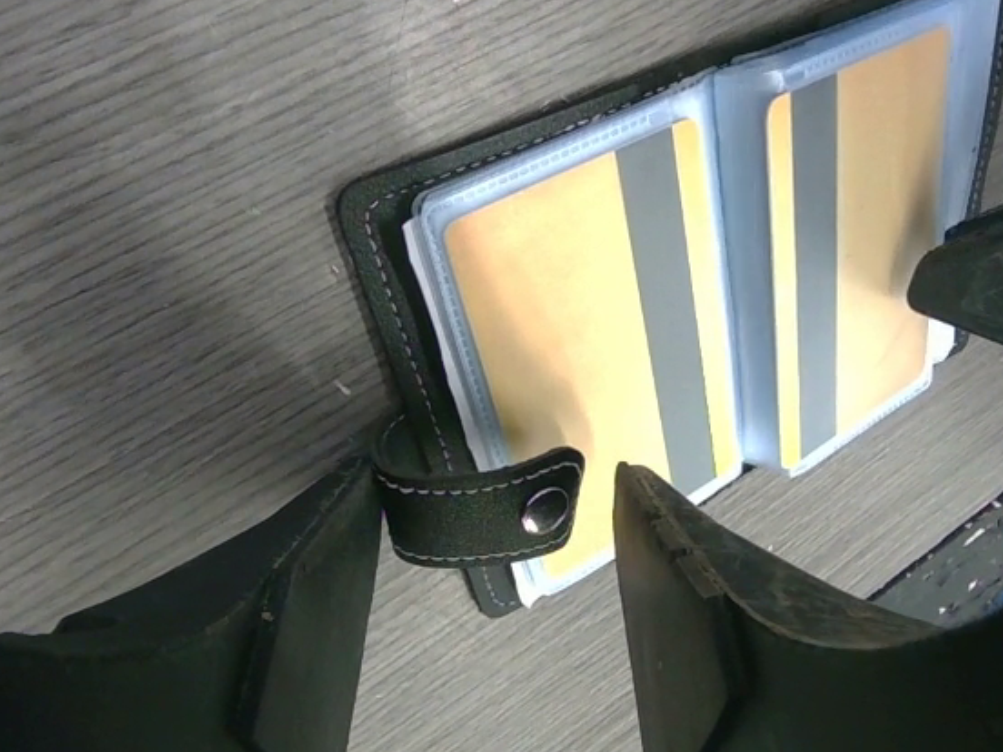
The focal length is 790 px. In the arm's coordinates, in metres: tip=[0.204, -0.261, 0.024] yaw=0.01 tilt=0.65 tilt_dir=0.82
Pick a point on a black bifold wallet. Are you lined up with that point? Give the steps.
Black bifold wallet: pixel (375, 286)
Going straight down, the gripper lands at: (489, 474)
Gap right in the image ~ -0.018 m
Gap up in the image ~ 0.037 m
Image right, in the arm's axes = (cos(yaw), sin(yaw)) = (cos(0.01), sin(0.01)) = (1.000, 0.010)
Image up, in the arm's axes = (-sin(yaw), cos(yaw)) = (-0.010, 1.000)
Move = gap right * image right + gap up * image up = -0.018 * (1.000, 0.010) + 0.037 * (-0.010, 1.000) = (-0.018, 0.037) m
New position = tip + move = (0.204, -0.261) + (-0.018, 0.037) = (0.186, -0.224) m
Distance to move = sqrt((-0.018)**2 + 0.037**2) = 0.041 m
Lined up (within 0.02 m)? 0.041 >= 0.02, so no
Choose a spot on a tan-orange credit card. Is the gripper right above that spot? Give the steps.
Tan-orange credit card: pixel (555, 304)
Going straight down, the gripper lands at: (489, 474)
Gap right in the image ~ 0.014 m
Gap up in the image ~ 0.031 m
Image right, in the arm's axes = (cos(yaw), sin(yaw)) = (cos(0.01), sin(0.01)) = (1.000, 0.010)
Image up, in the arm's axes = (-sin(yaw), cos(yaw)) = (-0.010, 1.000)
Move = gap right * image right + gap up * image up = 0.014 * (1.000, 0.010) + 0.031 * (-0.010, 1.000) = (0.014, 0.031) m
New position = tip + move = (0.204, -0.261) + (0.014, 0.031) = (0.218, -0.230) m
Distance to move = sqrt(0.014**2 + 0.031**2) = 0.034 m
Lined up (within 0.02 m)? 0.034 >= 0.02, so no
